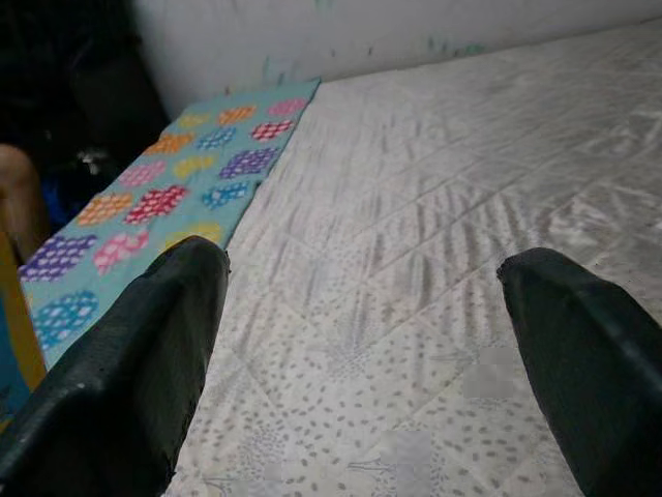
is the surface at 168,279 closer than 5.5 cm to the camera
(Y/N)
N
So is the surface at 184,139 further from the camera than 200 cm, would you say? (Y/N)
N
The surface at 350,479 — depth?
Roughly 39 cm
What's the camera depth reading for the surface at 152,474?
Roughly 7 cm
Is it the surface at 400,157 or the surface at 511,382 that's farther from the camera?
The surface at 400,157
